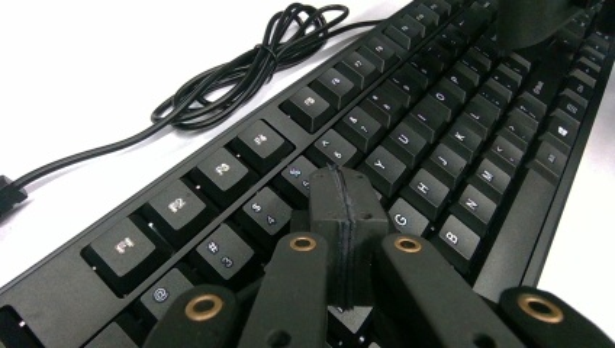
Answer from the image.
How far does point (501, 100) lie from the point of view of this shot?
Answer: It's 16.5 centimetres away.
Quick one: depth of point (22, 308)?
Answer: The depth is 8.2 centimetres.
What depth would a depth sensor at the camera report for point (564, 96)?
Answer: Point (564, 96) sits about 18.0 centimetres away.
Q: distance between point (195, 229) and point (139, 215)?
Answer: It comes to 1.9 centimetres.
Relative to the camera, is point (183, 58) nearer than point (18, 187)? Write 1 for yes and 0 for no.
Answer: 0
How far from the camera would you say point (195, 229) is?
Answer: Around 10.0 centimetres.
distance point (22, 308) and point (501, 100)
Answer: That's roughly 20.9 centimetres.
I need the actual distance from point (18, 187) to point (564, 96), not the on-screen one.
Answer: About 26.2 centimetres.
